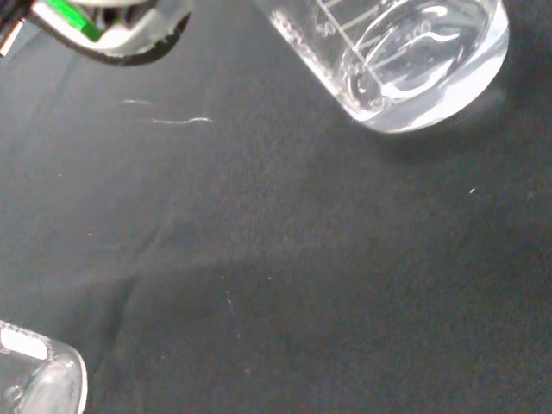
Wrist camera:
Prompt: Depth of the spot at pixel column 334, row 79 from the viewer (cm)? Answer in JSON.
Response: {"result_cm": 18.3}

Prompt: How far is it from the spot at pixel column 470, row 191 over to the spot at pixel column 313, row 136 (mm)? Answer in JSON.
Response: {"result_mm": 80}

